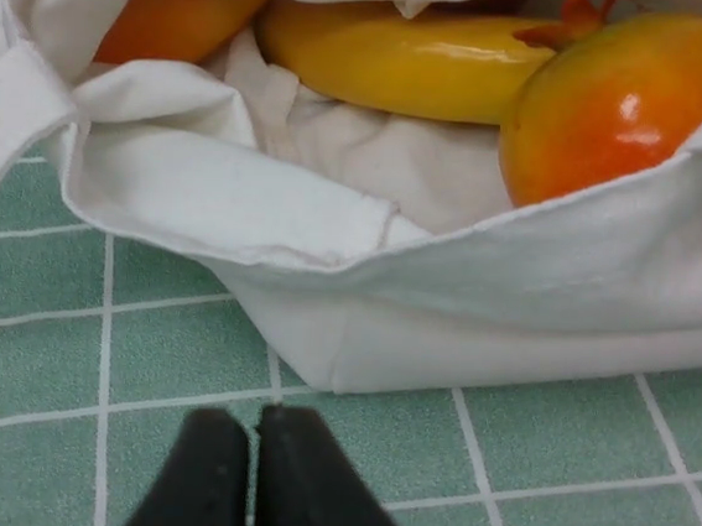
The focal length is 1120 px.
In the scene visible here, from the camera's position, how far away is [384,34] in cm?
36.4

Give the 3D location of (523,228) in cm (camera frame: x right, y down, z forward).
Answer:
(3.7, -0.8, 24.6)

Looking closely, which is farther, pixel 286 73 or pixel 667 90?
pixel 286 73

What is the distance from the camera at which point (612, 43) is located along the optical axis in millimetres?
302

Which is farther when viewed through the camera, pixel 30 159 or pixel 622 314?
pixel 30 159

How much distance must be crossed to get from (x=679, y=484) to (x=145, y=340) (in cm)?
15.2

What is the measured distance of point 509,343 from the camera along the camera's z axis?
290 mm

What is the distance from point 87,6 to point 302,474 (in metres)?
0.241

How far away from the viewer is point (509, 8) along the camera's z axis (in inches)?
14.46

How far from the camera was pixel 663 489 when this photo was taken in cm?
29.8

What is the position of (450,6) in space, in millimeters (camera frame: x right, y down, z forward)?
(32, -83, 365)

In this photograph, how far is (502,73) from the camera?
1.148 ft

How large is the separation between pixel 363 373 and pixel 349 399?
0.053ft

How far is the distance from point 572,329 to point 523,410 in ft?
0.132

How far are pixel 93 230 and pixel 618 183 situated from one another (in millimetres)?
192

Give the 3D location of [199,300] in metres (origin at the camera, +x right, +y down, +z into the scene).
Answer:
(-0.047, 0.012, 0.346)

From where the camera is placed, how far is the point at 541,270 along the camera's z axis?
0.258 m

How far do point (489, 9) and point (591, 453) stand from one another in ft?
0.482

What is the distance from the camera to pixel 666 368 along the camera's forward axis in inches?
11.76

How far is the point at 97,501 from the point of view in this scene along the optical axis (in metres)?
0.297

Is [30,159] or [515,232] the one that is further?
[30,159]
